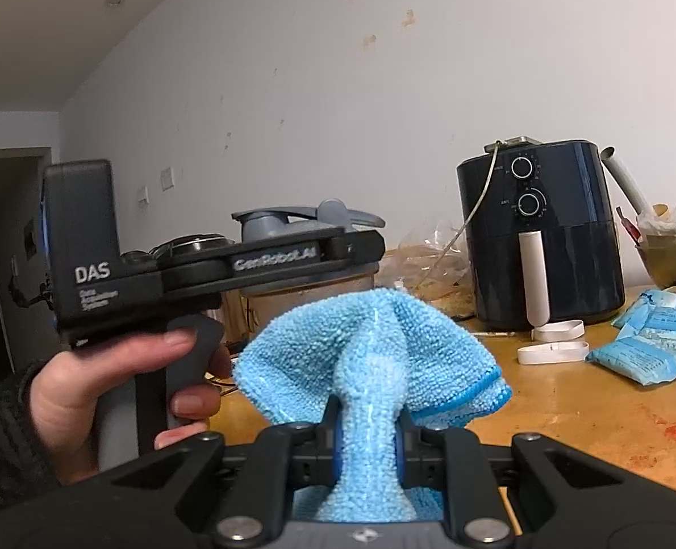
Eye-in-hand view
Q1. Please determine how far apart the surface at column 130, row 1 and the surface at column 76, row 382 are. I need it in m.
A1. 2.295 m

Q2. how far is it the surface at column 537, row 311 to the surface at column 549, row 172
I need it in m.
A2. 0.218 m

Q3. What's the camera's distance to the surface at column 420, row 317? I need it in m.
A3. 0.128 m

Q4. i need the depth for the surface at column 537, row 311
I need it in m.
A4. 0.549 m

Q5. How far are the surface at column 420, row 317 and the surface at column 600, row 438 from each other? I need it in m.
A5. 0.250 m

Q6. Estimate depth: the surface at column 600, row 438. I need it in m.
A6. 0.263 m

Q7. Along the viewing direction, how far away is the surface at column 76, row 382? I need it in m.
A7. 0.166 m

